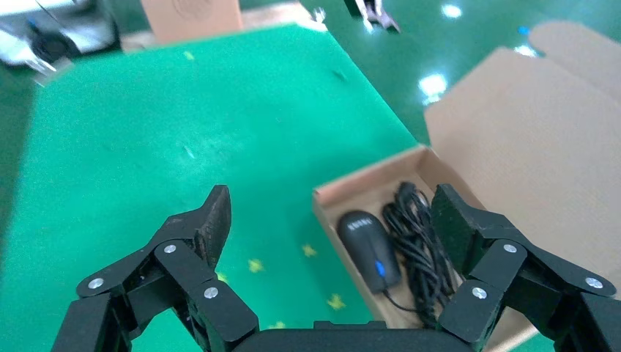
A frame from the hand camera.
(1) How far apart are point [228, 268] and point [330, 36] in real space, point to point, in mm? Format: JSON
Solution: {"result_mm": 589}
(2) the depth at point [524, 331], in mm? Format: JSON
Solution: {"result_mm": 313}
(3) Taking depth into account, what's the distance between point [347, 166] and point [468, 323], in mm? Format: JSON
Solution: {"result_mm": 436}
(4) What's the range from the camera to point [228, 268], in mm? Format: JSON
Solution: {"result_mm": 389}
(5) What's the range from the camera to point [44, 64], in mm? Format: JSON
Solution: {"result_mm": 1725}
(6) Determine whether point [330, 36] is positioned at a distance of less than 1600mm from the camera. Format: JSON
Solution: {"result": true}
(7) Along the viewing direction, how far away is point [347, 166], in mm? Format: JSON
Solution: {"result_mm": 504}
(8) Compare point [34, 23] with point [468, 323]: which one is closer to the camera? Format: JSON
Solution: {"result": "point [468, 323]"}
